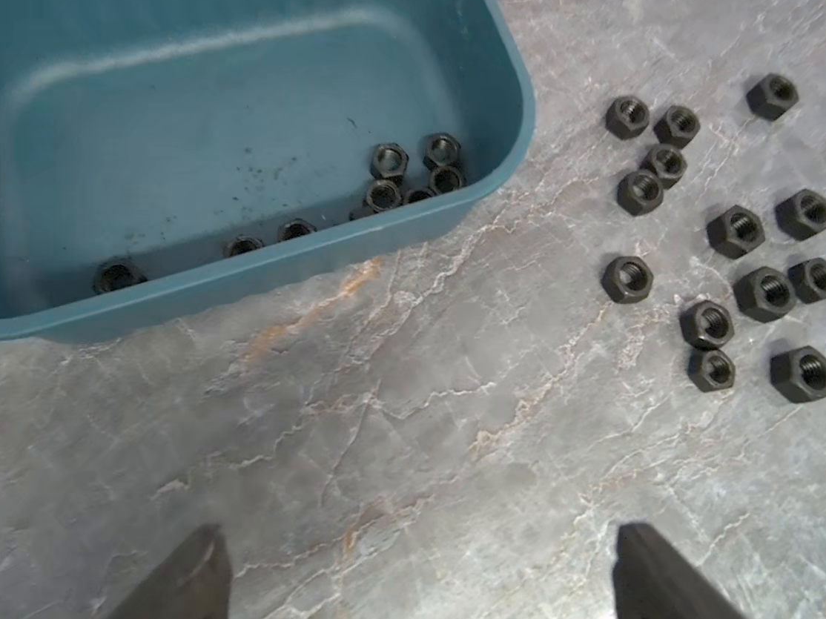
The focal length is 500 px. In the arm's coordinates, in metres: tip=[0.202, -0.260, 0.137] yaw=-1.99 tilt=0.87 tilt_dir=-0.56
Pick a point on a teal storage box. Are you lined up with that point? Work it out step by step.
Teal storage box: at (130, 86)
Spot straight below the gripper: (368, 515)
Gap right in the image ≈ -0.129 m
Gap up in the image ≈ 0.190 m
Image right, in the arm's axes = (cos(yaw), sin(yaw)) = (cos(-1.99), sin(-1.99)) = (-0.407, -0.913)
Image up, in the arm's axes = (-sin(yaw), cos(yaw)) = (0.913, -0.407)
Move = gap right × image right + gap up × image up = -0.129 × (-0.407, -0.913) + 0.190 × (0.913, -0.407) = (0.226, 0.040) m
Target = tip + move = (0.202, -0.260) + (0.226, 0.040) = (0.428, -0.220) m
Distance to move = √(0.226² + 0.040²) = 0.230 m
Lined up (within 0.02 m)? 0.230 ≥ 0.02, so no
